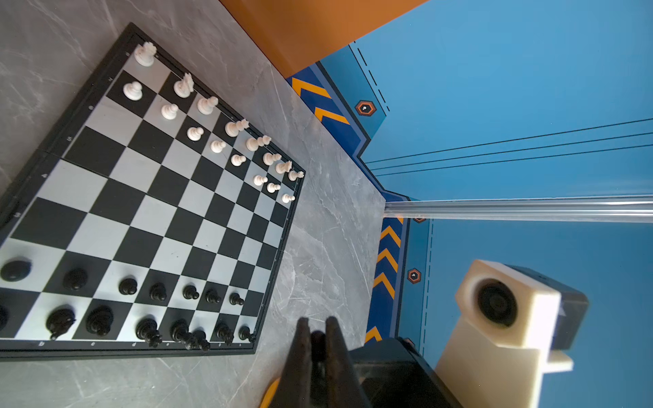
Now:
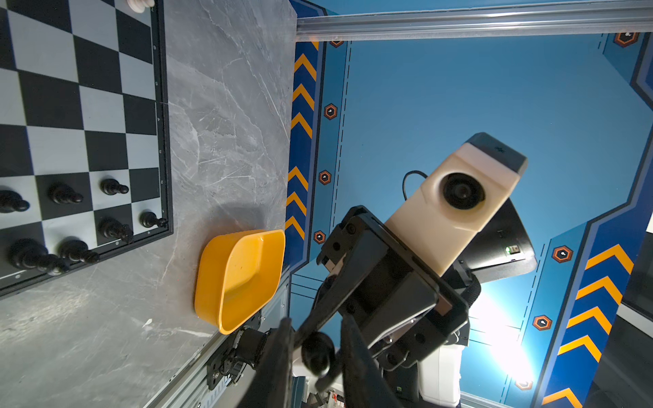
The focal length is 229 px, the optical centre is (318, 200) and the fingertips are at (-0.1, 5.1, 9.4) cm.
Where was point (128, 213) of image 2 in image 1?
[235, 322]
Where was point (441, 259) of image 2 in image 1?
out of view
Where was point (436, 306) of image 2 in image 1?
out of view
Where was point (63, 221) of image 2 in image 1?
[203, 314]
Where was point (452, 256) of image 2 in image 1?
out of view
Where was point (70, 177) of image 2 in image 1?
[219, 286]
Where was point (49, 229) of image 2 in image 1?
[195, 317]
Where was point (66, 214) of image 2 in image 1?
[207, 310]
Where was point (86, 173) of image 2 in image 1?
[227, 286]
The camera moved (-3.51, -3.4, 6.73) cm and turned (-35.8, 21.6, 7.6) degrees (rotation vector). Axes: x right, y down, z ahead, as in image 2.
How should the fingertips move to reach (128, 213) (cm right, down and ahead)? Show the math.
Match in image 1: (235, 322)
Lens distortion: small, but non-square pixels can throw off triangulation
Depth by eye ≈ 25.6 cm
Right of the camera = (x − centre x) × depth / focal length = (128 − 318) × 25.6 / 229 = -21.2 cm
Down from the camera = (y − centre y) × depth / focal length = (213 − 200) × 25.6 / 229 = 1.5 cm
Offset = (right, down, depth) − fingertips = (-21.2, 1.5, 25.6) − (-0.1, 5.1, 9.4) = (-21.1, -3.6, 16.2) cm
Between the fingers? no
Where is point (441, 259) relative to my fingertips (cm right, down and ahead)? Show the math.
Match in image 1: out of view, so can't triangulate
Depth by eye ≈ 14.5 cm
Right of the camera ≈ 7.8 cm
Down from the camera ≈ 3.5 cm
Offset = (right, down, depth) − fingertips = (7.8, 3.5, 14.5) − (-0.1, 5.1, 9.4) = (7.9, -1.6, 5.1) cm
Between the fingers? no
